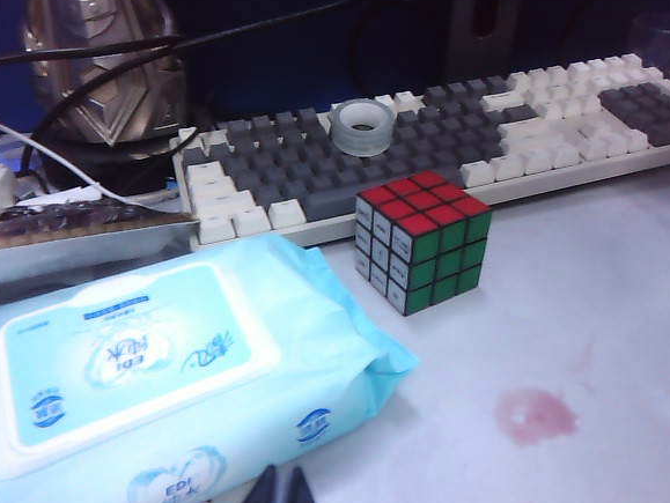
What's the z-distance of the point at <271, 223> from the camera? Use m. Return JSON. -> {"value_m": 0.350}
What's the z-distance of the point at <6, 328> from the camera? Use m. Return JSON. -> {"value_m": 0.225}
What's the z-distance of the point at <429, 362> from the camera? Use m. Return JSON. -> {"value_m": 0.280}
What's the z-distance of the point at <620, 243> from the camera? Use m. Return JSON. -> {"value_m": 0.355}
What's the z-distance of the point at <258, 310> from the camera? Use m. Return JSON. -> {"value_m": 0.234}
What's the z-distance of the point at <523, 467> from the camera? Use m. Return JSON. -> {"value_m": 0.230}
